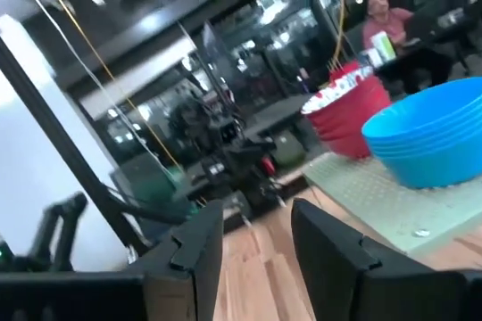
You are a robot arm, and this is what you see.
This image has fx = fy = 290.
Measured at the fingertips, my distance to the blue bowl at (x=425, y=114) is 32.5 cm.
